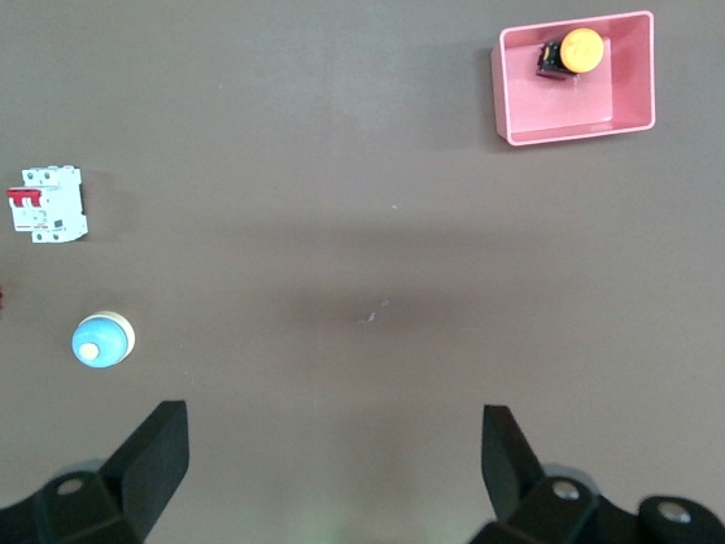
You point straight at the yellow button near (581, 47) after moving 205 mm right and 195 mm up.
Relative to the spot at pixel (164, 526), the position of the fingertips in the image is higher.
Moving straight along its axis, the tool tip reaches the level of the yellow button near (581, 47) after 315 mm.
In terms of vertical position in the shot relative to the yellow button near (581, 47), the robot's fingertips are further down.
